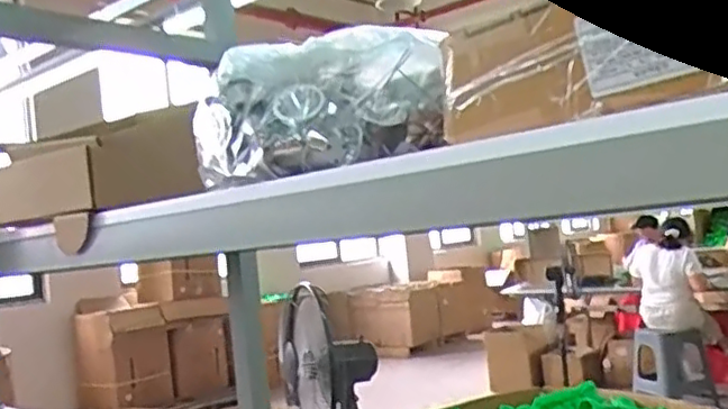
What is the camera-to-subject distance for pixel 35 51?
83.4cm

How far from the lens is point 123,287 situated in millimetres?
2614

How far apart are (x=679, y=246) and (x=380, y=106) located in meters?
2.362

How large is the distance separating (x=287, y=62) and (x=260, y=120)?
0.049 meters

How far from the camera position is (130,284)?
2.659 meters

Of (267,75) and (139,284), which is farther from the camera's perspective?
(139,284)

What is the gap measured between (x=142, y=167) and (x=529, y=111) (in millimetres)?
430

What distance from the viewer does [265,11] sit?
2432 mm

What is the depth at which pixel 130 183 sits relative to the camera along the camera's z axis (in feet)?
2.368

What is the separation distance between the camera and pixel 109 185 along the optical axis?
688 millimetres

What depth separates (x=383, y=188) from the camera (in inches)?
47.46

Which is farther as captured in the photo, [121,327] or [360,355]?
[121,327]

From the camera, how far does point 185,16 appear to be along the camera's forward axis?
1145 mm

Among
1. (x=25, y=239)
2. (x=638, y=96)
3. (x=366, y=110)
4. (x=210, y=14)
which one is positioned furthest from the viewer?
(x=210, y=14)

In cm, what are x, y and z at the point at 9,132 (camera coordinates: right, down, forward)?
(-39.8, -8.1, 82.1)

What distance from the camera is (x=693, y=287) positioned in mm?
2675

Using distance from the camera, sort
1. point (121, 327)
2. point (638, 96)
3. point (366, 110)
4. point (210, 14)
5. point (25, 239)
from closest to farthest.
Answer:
point (638, 96) → point (366, 110) → point (25, 239) → point (210, 14) → point (121, 327)

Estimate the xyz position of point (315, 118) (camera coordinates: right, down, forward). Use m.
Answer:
(-0.036, -0.063, 0.533)

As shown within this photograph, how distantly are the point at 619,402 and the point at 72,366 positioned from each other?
76.57 inches

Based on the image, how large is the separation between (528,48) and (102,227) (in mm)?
395

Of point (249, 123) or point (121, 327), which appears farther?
point (121, 327)

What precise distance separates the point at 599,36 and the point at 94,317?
2463mm

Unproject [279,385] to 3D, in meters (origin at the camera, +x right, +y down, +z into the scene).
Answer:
(-0.176, 0.376, 1.515)
